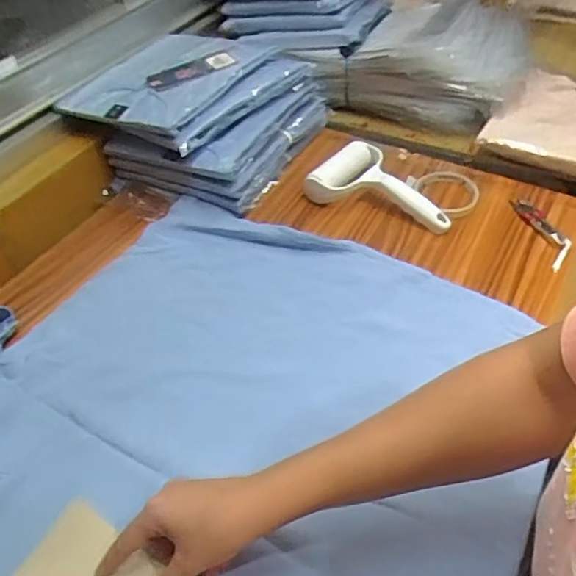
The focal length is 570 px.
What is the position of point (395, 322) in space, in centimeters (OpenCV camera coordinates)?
(11.9, 3.8, 62.3)

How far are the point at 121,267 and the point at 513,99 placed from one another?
620 millimetres

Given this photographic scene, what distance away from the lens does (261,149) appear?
74.9cm

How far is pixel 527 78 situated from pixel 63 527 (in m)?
0.853

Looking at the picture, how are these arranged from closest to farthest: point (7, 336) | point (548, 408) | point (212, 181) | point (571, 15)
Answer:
1. point (548, 408)
2. point (7, 336)
3. point (212, 181)
4. point (571, 15)

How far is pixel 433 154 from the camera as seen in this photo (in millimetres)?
861

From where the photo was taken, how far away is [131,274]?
0.684m

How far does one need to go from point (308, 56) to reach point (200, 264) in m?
0.419

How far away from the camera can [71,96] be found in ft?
2.425

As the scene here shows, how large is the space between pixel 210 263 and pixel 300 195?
167 millimetres

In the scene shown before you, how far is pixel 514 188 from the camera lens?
0.786 metres

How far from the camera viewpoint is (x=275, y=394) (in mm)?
561

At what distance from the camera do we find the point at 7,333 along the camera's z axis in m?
0.609

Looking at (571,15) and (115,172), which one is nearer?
(115,172)

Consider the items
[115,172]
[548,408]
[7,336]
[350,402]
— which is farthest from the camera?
[115,172]

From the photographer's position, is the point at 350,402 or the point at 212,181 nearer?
the point at 350,402

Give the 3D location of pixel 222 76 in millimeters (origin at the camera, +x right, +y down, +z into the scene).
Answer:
(-86, -278, 741)

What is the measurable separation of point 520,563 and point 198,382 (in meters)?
0.325

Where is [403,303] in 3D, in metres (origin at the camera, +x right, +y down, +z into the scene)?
(0.131, 0.018, 0.640)

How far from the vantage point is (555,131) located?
0.769m

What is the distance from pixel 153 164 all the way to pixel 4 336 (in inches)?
11.39

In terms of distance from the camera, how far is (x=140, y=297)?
65.5cm

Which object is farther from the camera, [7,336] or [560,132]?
[560,132]
